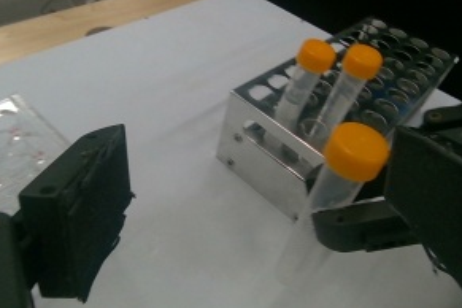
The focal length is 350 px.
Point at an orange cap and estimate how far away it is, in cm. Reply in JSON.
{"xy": [356, 151], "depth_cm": 12.2}
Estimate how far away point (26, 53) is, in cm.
39.3
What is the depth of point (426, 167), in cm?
8.2
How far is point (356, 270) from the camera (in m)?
0.25
